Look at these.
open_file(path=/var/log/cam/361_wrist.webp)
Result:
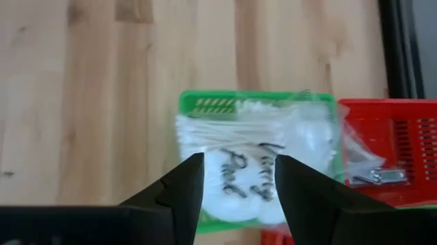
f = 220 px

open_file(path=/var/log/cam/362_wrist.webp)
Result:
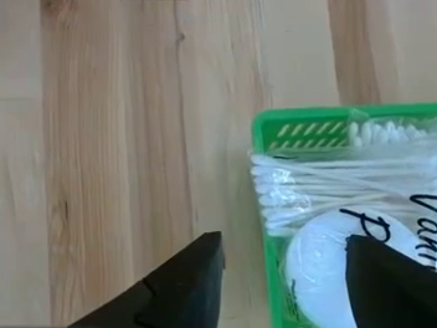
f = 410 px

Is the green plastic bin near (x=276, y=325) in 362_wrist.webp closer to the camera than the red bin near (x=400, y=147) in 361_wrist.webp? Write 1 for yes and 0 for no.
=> 1
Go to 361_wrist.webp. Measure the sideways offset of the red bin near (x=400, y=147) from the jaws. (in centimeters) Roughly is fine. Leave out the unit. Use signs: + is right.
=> +23
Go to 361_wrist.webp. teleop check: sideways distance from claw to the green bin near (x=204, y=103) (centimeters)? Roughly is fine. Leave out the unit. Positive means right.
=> -2
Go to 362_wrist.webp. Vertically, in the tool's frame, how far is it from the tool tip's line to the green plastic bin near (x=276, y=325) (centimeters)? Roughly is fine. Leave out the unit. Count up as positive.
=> -7
